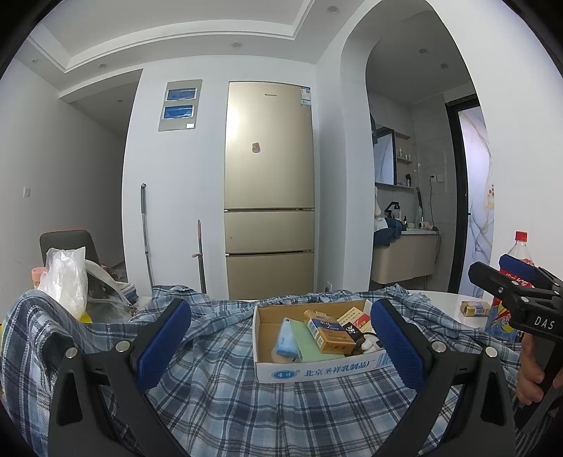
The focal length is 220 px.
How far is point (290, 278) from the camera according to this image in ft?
4.177

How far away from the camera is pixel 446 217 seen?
167.7 centimetres

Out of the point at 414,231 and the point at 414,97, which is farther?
the point at 414,97

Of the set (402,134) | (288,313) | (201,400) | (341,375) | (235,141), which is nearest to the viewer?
(201,400)

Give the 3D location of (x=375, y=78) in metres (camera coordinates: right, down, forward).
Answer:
(0.926, -1.568, 1.551)

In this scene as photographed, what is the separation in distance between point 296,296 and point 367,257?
3.705 feet

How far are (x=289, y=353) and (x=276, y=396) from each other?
6.9 cm

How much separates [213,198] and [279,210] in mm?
659

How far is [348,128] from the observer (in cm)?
132.6

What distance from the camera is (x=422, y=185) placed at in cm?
195.3

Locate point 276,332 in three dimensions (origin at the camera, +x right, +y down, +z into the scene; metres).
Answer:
(-0.009, 0.179, 0.380)

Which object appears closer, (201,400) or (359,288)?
(201,400)

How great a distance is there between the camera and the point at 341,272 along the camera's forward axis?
58.65 inches

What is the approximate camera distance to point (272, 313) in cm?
41.4

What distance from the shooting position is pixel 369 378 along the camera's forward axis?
0.241m

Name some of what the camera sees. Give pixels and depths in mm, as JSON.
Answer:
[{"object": "cardboard box", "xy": [316, 367], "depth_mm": 241}, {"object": "plaid cloth", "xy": [210, 355], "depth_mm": 300}]

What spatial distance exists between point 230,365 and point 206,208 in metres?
1.471

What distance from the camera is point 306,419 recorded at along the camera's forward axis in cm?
17.9
